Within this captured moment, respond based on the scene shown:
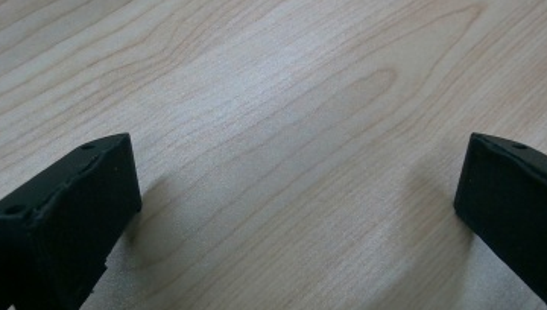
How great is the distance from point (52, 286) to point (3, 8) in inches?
4.81

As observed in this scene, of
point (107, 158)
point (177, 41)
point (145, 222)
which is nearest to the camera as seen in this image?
point (107, 158)

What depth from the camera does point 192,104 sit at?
11.0 cm

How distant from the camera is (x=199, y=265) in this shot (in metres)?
0.091

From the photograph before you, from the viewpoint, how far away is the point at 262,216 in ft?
0.316

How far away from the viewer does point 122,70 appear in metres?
0.115

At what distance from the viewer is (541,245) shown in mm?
65

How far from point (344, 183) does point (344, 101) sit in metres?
0.029

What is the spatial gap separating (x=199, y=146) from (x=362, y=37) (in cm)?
7.2

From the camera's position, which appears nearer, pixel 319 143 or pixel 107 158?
pixel 107 158

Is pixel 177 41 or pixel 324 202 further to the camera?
pixel 177 41

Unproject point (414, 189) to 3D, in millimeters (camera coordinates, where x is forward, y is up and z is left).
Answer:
(100, -10, -43)

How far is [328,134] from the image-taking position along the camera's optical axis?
0.349 ft

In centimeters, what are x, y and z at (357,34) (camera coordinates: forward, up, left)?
(12.2, 4.5, -3.1)

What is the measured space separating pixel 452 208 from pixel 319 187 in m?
0.040

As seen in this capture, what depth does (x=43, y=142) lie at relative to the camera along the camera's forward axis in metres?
0.105

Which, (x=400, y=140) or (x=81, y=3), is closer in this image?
(x=400, y=140)

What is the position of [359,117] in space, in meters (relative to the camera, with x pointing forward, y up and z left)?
(0.109, 0.012, -0.028)

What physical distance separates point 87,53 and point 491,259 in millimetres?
146

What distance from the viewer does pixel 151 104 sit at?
0.110 m

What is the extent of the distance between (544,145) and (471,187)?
0.047m

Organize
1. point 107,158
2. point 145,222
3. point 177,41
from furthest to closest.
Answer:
point 177,41, point 145,222, point 107,158

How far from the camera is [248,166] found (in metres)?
0.102
